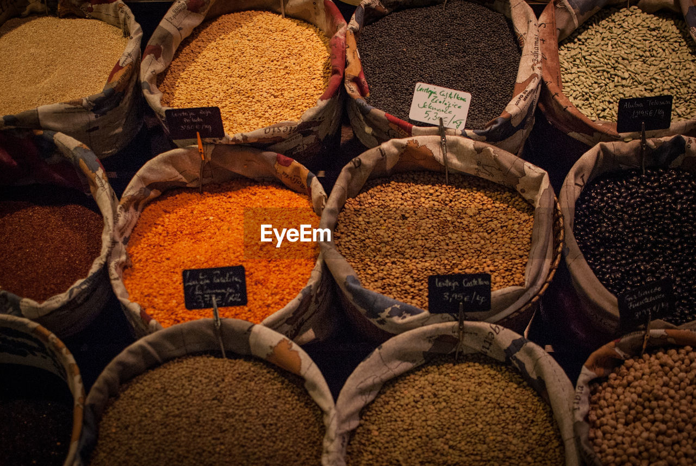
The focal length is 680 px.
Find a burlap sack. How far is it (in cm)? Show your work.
Pixel: (430, 159)
Edge pixels: (330, 269), (549, 186)
Size in the image = √((549 - 330)² + (269 - 186)²) = 234 px
True size ≈ 31.6 cm
Distance = focal length × true size / size in the image = 680 × 31.6 / 234 = 91.8 cm
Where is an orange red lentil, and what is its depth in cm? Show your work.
Pixel: (219, 246)
Edge pixels: (124, 269), (318, 224)
Size in the image = √((318 - 124)² + (269 - 224)²) = 199 px
True size ≈ 27.4 cm
Distance = focal length × true size / size in the image = 680 × 27.4 / 199 = 93.6 cm
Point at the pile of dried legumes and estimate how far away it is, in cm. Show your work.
Pixel: (433, 233)
Edge pixels: (334, 236), (530, 229)
Size in the image = √((530 - 334)² + (236 - 229)²) = 196 px
True size ≈ 27.2 cm
Distance = focal length × true size / size in the image = 680 × 27.2 / 196 = 94.4 cm
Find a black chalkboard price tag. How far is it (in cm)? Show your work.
Pixel: (459, 293)
Edge pixels: (428, 294), (490, 290)
Size in the image = √((490 - 428)² + (294 - 290)²) = 62 px
True size ≈ 7.5 cm
Distance = focal length × true size / size in the image = 680 × 7.5 / 62 = 82.3 cm
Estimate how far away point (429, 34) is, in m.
1.150
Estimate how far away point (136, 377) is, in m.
0.814
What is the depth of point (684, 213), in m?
0.935
